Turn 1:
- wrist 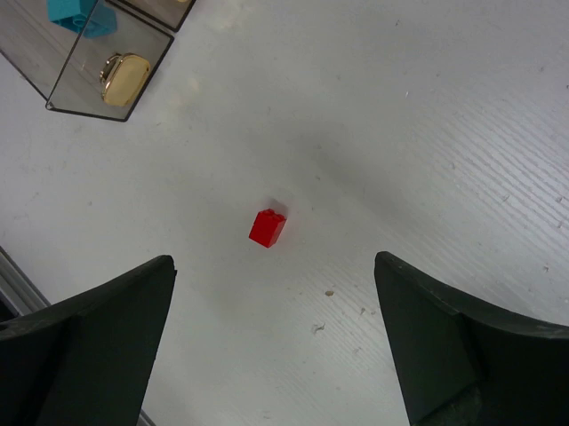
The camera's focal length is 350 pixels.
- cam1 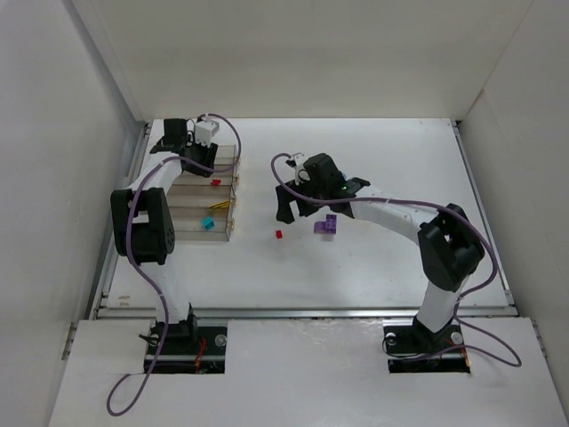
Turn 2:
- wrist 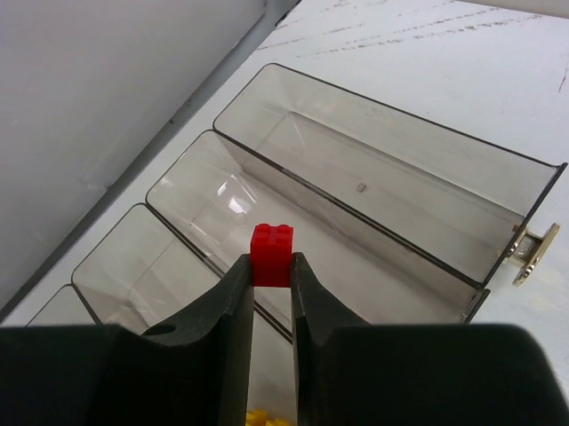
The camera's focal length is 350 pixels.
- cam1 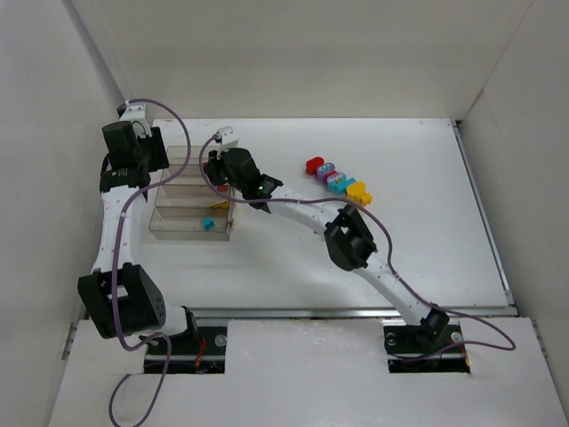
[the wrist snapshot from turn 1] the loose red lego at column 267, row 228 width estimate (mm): 19
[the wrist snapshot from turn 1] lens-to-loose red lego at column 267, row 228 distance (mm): 232
